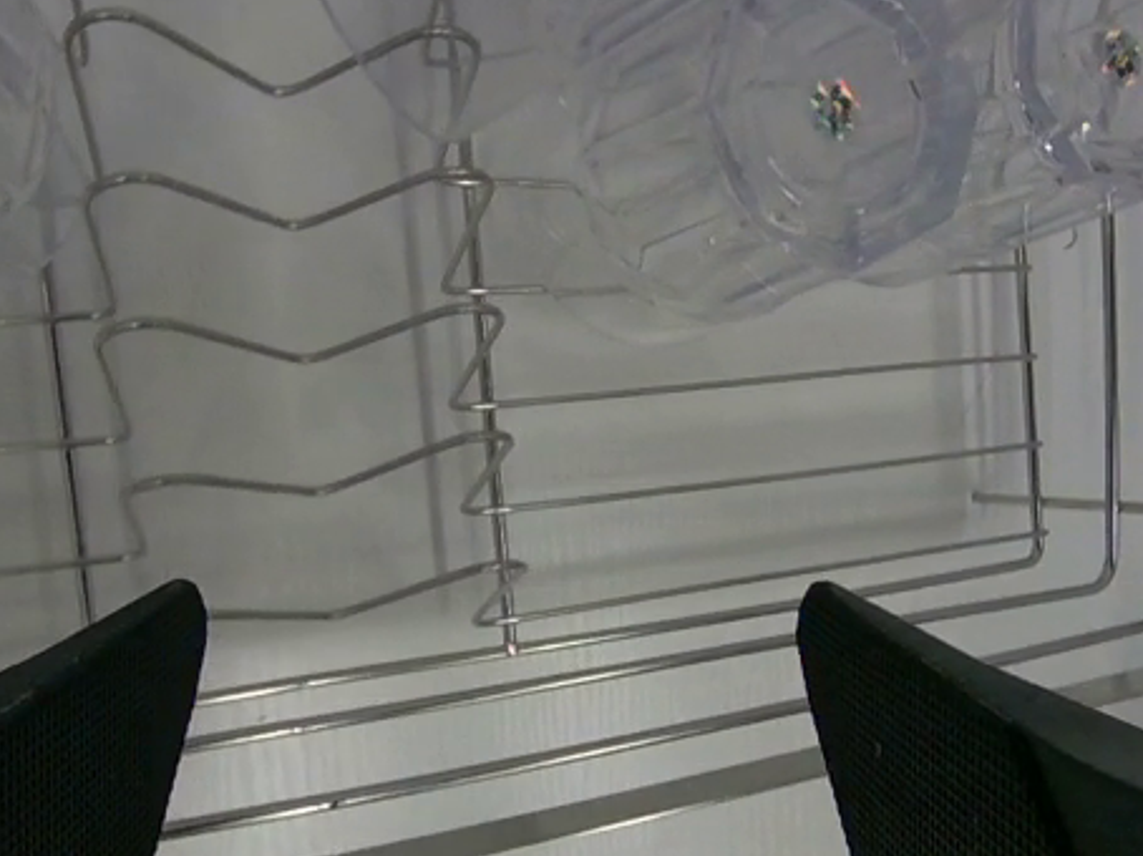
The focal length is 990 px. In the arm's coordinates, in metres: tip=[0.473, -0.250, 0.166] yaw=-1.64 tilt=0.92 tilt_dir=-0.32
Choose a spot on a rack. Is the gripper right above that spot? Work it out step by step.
Rack: at (482, 308)
Going straight down, the gripper lands at: (351, 551)
Error right in the picture ~ 0.037 m
Error up in the picture ~ 0.071 m
Picture right, in the arm's axes = (cos(yaw), sin(yaw)) = (cos(-1.64), sin(-1.64)) = (-0.069, -0.998)
Picture up, in the arm's axes = (-sin(yaw), cos(yaw)) = (0.998, -0.069)
Move = error right * picture right + error up * picture up = 0.037 * (-0.069, -0.998) + 0.071 * (0.998, -0.069) = (0.068, -0.042) m
New position = tip + move = (0.473, -0.250) + (0.068, -0.042) = (0.541, -0.292) m
Length of the move = sqrt(0.068**2 + (-0.042)**2) = 0.080 m
Lined up (within 0.02 m)? 0.080 >= 0.02, so no
